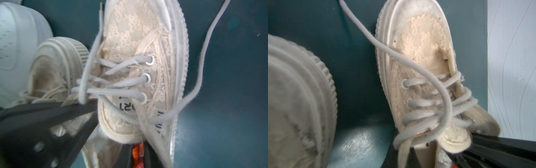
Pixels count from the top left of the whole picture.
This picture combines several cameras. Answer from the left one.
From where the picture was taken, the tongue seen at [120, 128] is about 3.4 inches away.
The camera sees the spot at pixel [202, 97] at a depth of 5.5 inches.
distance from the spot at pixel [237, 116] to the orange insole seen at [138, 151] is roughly 6.0 inches
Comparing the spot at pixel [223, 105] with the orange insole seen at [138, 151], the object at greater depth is the spot at pixel [223, 105].
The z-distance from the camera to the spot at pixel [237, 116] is 5.1 inches.
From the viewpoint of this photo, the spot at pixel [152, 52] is 3.9 inches away.
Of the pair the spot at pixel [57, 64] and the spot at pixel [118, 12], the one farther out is the spot at pixel [57, 64].
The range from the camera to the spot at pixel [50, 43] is 5.3 inches.
